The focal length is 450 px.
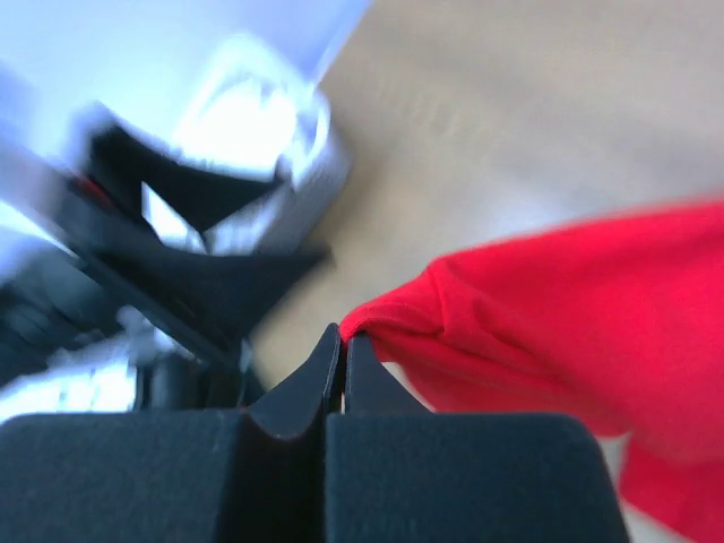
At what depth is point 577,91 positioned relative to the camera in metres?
0.409

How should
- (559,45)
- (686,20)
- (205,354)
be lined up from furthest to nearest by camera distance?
(559,45) > (686,20) > (205,354)

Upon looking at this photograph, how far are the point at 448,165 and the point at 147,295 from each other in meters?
0.359

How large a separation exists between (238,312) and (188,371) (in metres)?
0.330

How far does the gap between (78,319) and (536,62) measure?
1.464 feet

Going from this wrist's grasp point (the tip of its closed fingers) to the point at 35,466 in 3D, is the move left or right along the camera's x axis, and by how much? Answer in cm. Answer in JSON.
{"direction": "left", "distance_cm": 1.8}

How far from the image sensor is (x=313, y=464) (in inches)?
2.04

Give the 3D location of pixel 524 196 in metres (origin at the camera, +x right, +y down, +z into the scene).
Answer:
(0.151, -0.074, 0.421)

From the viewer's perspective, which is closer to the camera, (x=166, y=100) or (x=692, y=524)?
(x=692, y=524)

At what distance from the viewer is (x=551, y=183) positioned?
1.341ft

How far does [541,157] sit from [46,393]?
1.777 ft

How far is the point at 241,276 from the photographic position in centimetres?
22.0

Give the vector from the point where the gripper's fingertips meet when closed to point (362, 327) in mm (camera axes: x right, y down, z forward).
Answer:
(5, -2, -5)

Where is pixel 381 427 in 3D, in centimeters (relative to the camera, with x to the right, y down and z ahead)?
(0.1, 1.2, 3.4)

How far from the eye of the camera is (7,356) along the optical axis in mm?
224

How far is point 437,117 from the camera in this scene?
49.4 cm

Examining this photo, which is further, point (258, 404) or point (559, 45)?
point (559, 45)

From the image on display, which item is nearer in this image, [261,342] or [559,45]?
[559,45]

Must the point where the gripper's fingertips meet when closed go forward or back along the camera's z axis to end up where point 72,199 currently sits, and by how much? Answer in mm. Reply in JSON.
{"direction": "forward", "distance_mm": 34}

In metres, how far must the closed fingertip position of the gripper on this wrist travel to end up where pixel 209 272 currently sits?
0.094

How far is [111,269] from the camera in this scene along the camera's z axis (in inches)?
7.14

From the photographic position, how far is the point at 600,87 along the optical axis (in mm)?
397

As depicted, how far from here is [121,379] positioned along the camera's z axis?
0.474 metres

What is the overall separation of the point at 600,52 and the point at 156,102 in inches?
21.03

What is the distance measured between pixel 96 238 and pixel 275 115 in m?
0.337

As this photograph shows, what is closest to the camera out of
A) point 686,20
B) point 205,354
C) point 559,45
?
point 205,354

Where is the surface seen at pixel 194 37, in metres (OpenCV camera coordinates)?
(-0.222, -0.306, 0.571)
